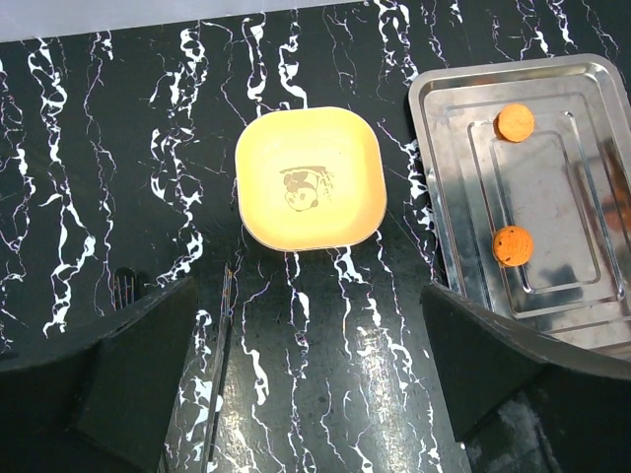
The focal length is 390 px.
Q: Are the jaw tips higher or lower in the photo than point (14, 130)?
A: In the photo, the jaw tips appear lower than point (14, 130).
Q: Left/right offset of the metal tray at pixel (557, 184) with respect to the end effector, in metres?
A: About 0.272 m right, I think.
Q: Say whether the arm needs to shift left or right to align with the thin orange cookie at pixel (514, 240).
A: Right, no doubt.
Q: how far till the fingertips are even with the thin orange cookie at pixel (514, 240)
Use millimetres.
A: 183 mm.
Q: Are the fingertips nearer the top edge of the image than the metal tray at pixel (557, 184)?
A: No.
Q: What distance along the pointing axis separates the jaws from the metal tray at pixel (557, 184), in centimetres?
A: The metal tray at pixel (557, 184) is 24.6 cm ahead.
